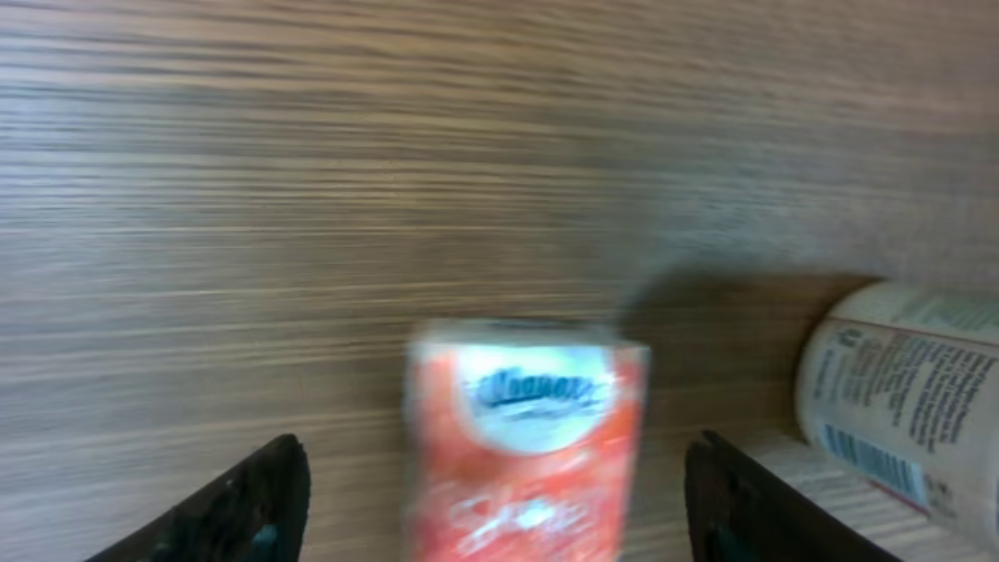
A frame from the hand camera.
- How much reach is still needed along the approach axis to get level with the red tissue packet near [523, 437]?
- 1.5 centimetres or so.
